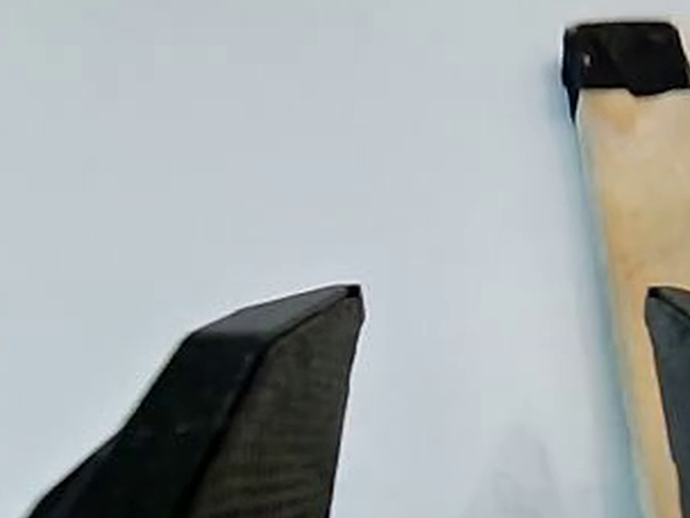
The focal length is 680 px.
Q1. Between the spot at column 289, row 369 and the spot at column 602, row 207, which is further from where the shot was taken?
A1. The spot at column 602, row 207

Q2. If I'm looking through this camera, how far away is the spot at column 421, row 196, in mm?
A2. Approximately 184 millimeters

Q3. Estimate, in the real 3D scene, the distance from the spot at column 602, row 207 to the spot at column 577, row 346. (Unit: mm)
A3. Approximately 34 millimeters

Q4. What is the range offset of the spot at column 672, row 57 behind the spot at column 321, row 514, in mm?
A4. Approximately 89 millimeters

